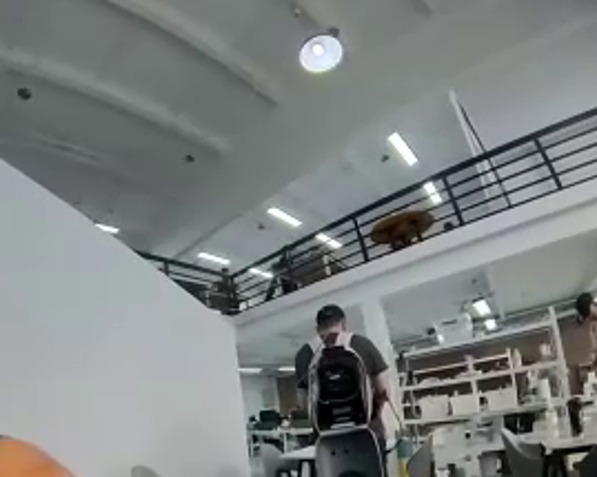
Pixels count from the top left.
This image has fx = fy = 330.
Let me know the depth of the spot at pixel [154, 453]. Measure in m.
1.935 metres
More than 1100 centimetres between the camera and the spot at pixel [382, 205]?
no
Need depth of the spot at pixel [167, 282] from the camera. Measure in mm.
2809 millimetres
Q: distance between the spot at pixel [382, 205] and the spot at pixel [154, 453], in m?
4.094 metres
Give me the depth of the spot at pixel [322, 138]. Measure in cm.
556.7 centimetres
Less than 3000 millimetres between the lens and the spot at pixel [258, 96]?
no
